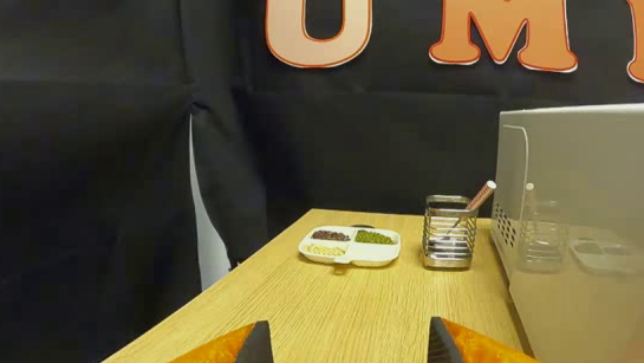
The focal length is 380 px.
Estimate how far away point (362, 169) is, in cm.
94.4
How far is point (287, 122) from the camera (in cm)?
94.9
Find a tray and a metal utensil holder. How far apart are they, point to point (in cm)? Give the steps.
Tray: at (360, 253), depth ≈ 57.8 cm
Metal utensil holder: at (450, 224), depth ≈ 55.5 cm
Offset across the image ≈ 14.7 cm
Depth offset = 57.8 - 55.5 = 2.3 cm
Total distance = sqrt(offset across the image^2 + depth offset^2) = sqrt(14.7^2 + 2.3^2) = 14.9 cm
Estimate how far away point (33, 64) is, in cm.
47.2
